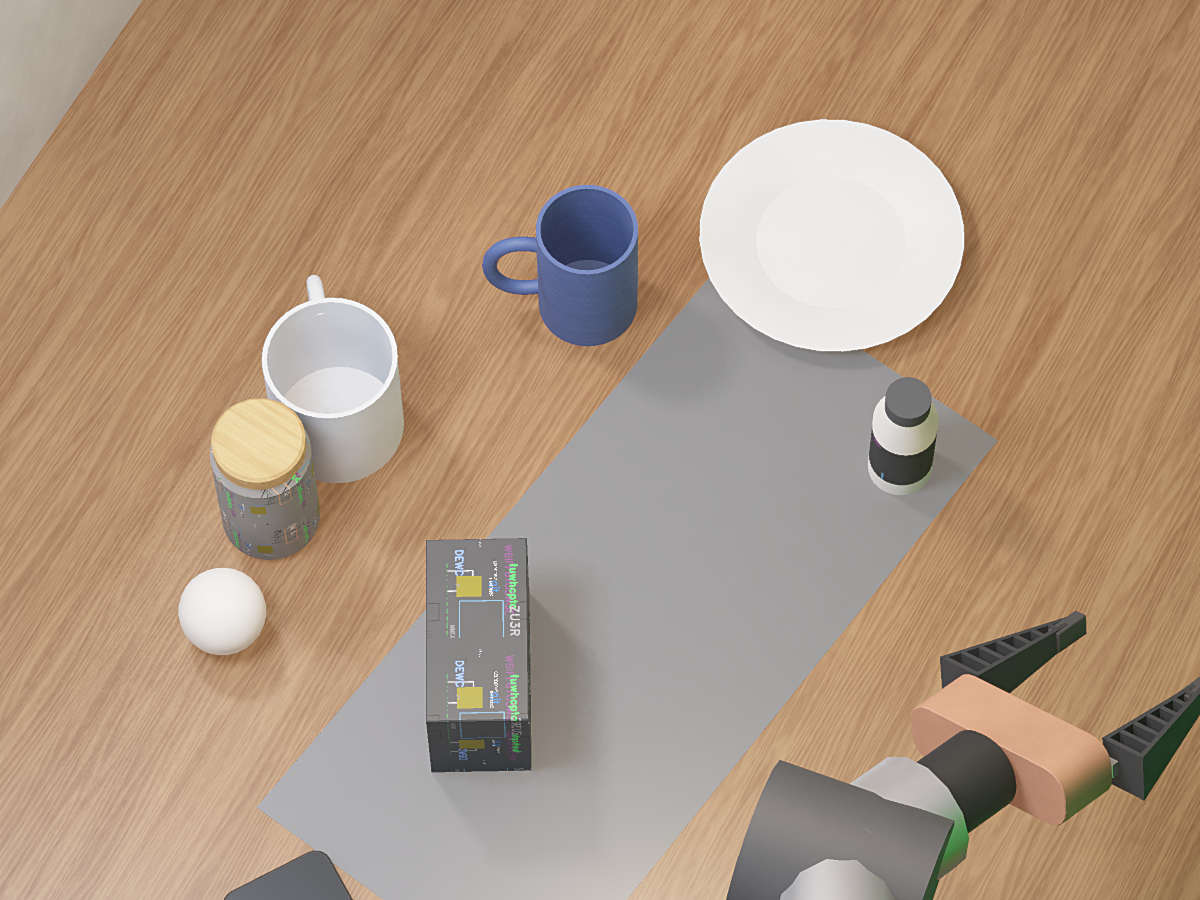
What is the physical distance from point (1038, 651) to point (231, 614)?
0.52 meters

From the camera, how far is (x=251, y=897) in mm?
2798

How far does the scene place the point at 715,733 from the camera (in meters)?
2.85

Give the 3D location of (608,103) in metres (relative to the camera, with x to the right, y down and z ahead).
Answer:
(0.006, -0.241, 3.064)

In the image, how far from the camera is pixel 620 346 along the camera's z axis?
2980 mm

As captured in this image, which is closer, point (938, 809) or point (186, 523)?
point (938, 809)

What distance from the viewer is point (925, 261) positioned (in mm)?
2995

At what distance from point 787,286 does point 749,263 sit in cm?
3.0

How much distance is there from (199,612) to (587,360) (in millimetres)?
329

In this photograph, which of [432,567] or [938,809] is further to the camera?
[432,567]

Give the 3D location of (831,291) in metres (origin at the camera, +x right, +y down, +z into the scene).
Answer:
(0.157, -0.108, 2.993)

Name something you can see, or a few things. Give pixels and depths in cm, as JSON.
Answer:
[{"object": "bottle", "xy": [903, 437], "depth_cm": 286.0}, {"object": "plate", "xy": [831, 235], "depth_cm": 301.2}]

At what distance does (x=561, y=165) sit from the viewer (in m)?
3.04

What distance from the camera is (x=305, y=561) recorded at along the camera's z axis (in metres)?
2.91

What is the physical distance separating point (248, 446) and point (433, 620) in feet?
0.54

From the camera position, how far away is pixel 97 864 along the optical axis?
2.82 meters

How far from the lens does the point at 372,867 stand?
2.81 meters
